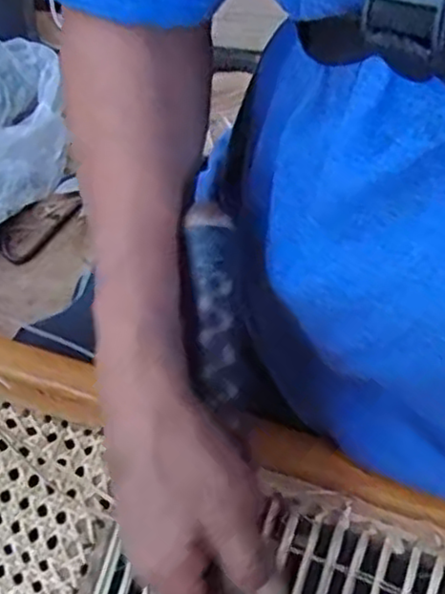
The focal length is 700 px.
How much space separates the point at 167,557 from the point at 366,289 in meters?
0.14

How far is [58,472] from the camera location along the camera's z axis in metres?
0.39

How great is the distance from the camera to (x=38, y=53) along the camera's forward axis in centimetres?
58.0

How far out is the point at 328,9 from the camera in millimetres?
268

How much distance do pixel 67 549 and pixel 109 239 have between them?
180 mm

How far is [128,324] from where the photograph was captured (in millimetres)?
303

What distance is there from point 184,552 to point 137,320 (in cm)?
10.0

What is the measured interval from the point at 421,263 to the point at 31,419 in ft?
0.76

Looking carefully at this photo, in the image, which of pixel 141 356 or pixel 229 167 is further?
pixel 229 167

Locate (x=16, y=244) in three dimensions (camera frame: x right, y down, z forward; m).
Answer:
(-0.167, -0.042, 0.556)

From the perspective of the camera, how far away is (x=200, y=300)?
1.067 feet

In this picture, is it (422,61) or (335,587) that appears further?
(335,587)

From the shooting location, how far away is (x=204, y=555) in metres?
0.29

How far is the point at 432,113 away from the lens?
273 millimetres

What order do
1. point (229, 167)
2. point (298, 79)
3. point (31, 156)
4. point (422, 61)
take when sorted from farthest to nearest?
point (31, 156) > point (229, 167) > point (298, 79) > point (422, 61)

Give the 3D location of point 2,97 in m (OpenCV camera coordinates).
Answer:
(-0.182, -0.164, 0.572)

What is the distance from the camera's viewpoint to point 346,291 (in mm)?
320

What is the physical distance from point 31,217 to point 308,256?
0.32 m

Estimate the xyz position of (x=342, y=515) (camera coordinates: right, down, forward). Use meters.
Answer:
(0.064, 0.118, 0.376)

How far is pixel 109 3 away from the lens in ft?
1.08

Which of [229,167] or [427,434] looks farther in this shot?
[229,167]

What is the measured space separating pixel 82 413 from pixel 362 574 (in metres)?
0.18

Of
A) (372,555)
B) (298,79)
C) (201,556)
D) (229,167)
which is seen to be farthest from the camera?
(229,167)
